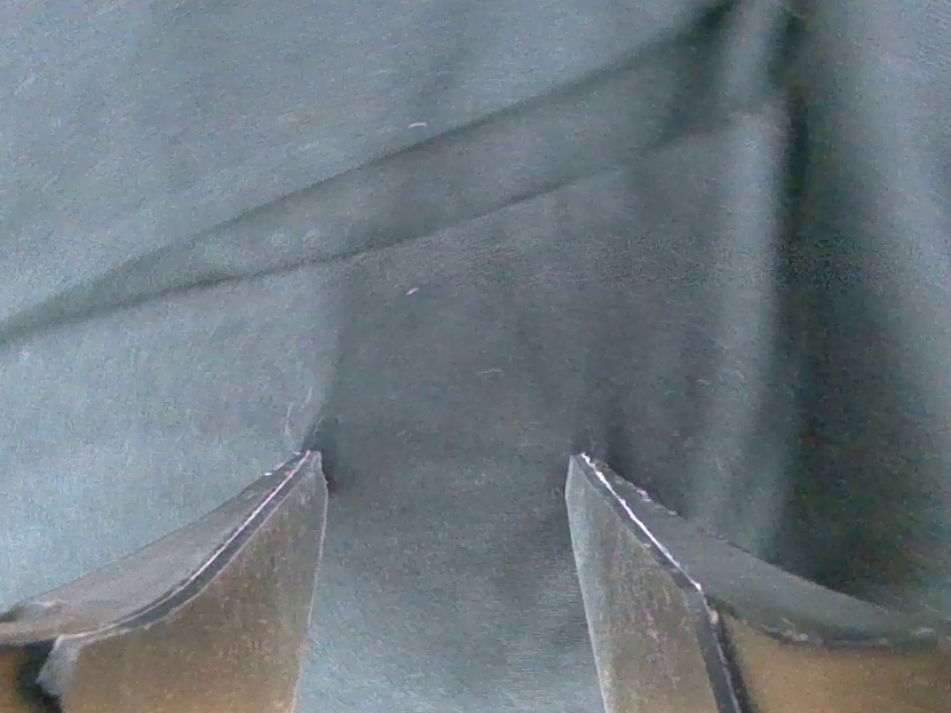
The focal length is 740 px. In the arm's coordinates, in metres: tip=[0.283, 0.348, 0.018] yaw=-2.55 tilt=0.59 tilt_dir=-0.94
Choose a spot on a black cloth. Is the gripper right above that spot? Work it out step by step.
Black cloth: at (746, 236)
Going straight down, the gripper lands at: (452, 473)
Offset right in the picture ≈ 0.053 m
Offset up in the picture ≈ 0.048 m
Picture right, in the arm's axes = (cos(yaw), sin(yaw)) = (cos(-2.55), sin(-2.55)) = (-0.830, -0.558)
Picture up, in the arm's axes = (-sin(yaw), cos(yaw)) = (0.558, -0.830)
Move = offset right × picture right + offset up × picture up = 0.053 × (-0.830, -0.558) + 0.048 × (0.558, -0.830) = (-0.017, -0.069) m
Target = tip + move = (0.283, 0.348) + (-0.017, -0.069) = (0.266, 0.279) m
Distance to move = √((-0.017)² + (-0.069)²) = 0.071 m
Lined up (within 0.02 m)? 0.071 ≥ 0.02, so no
